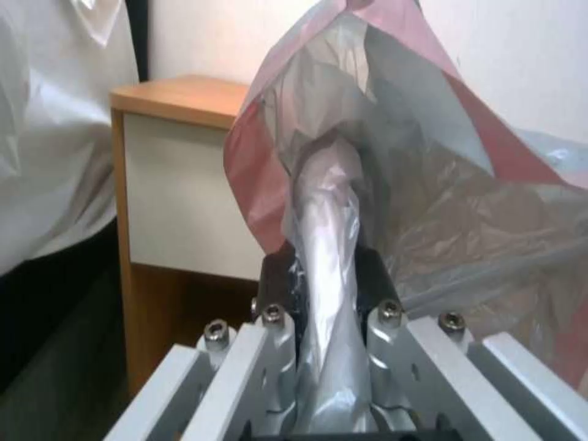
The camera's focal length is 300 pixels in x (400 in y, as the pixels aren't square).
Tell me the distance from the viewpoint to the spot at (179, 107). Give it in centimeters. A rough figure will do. 33 centimeters
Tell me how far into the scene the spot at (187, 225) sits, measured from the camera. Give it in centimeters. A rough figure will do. 39 centimeters
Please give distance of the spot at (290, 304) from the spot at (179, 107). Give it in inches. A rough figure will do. 11 inches
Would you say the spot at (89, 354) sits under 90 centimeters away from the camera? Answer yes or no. yes
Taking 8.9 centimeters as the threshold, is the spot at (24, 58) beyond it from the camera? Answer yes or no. yes
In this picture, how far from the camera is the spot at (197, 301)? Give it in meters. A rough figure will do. 0.68 meters
